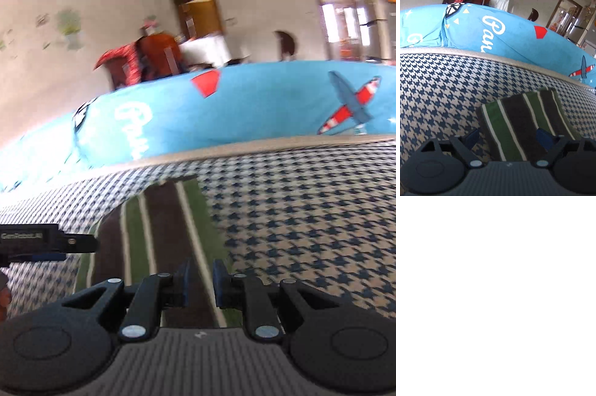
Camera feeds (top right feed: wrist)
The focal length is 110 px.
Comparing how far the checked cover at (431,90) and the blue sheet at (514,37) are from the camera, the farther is the blue sheet.
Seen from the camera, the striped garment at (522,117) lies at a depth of 18.8 cm.
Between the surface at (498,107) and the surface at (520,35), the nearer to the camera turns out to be the surface at (498,107).
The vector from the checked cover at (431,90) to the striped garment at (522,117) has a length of 20.5 cm.
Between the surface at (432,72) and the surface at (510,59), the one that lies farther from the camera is the surface at (510,59).
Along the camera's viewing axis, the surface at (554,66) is 42.7 cm out.
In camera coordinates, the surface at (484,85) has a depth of 27.7 cm.
